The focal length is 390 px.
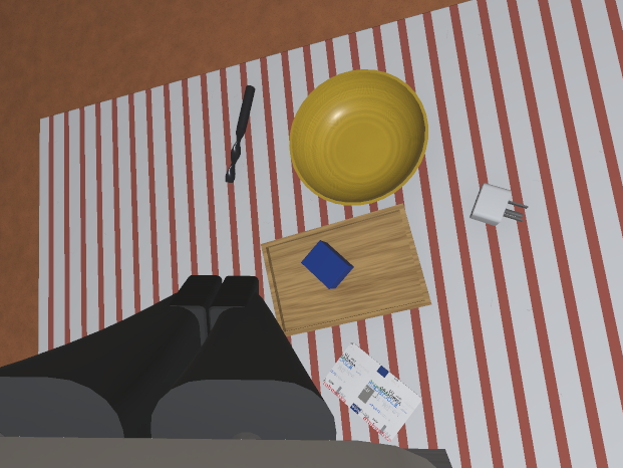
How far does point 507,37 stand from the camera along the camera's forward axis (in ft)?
1.29

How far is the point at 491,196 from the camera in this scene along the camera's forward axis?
13.90 inches

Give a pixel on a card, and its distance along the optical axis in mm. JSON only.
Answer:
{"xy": [371, 392], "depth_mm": 391}

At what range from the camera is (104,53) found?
1.58 m

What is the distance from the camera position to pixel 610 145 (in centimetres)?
35.5

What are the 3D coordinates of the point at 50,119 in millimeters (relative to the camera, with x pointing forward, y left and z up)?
(560, 373, 164)

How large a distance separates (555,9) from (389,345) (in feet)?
1.22

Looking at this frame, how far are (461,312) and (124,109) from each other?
1.596 ft

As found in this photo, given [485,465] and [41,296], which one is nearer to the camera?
[485,465]

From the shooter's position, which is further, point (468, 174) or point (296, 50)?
point (296, 50)

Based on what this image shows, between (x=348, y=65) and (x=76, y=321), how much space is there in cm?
46.4

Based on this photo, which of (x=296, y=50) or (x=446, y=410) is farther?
(x=296, y=50)

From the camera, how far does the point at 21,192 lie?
1.62 m

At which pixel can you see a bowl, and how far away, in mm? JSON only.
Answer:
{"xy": [358, 137], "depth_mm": 421}

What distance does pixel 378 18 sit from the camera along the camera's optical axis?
1.26 meters

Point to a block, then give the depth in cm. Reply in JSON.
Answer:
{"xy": [327, 264], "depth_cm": 38.5}

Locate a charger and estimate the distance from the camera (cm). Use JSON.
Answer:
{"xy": [494, 205], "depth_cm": 35.1}

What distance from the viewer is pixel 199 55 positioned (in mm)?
1443

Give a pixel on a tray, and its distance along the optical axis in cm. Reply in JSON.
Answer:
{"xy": [363, 288], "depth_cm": 40.2}

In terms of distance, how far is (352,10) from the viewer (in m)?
1.29

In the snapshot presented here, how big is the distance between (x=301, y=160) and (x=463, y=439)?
314 mm

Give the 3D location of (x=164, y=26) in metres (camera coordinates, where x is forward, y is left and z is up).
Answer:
(1.506, 0.569, 0.801)
